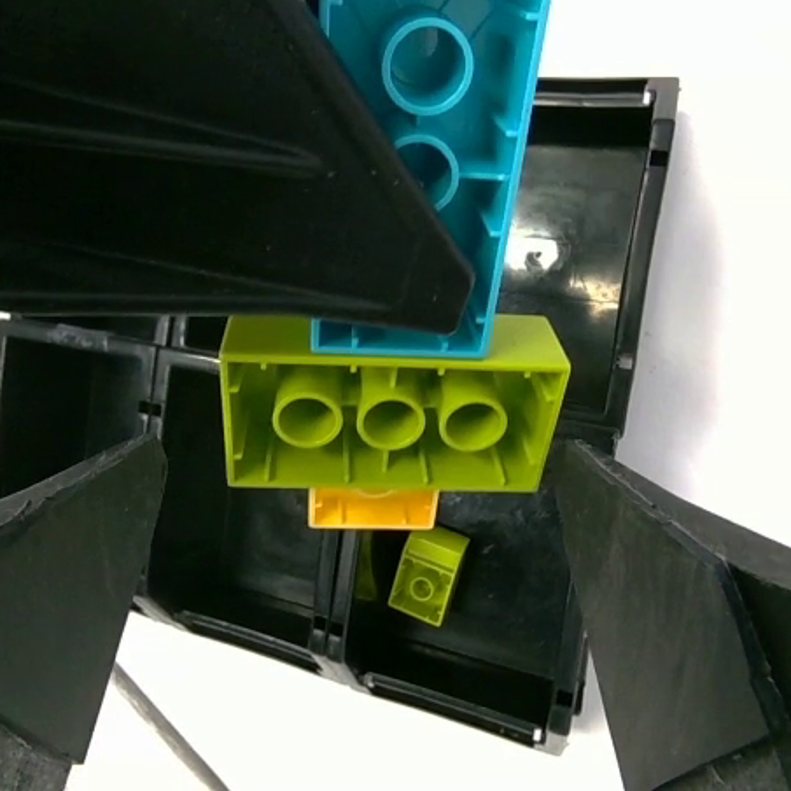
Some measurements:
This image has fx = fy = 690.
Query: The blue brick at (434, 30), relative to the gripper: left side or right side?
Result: The side of the gripper that the blue brick at (434, 30) is on is the right.
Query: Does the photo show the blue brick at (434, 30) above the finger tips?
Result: Yes.
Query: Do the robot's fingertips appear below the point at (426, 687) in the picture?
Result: No.
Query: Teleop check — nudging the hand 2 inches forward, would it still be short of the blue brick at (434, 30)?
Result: No
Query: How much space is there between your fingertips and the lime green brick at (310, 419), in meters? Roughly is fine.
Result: Right now, the lime green brick at (310, 419) is 0.02 meters from the gripper tips.
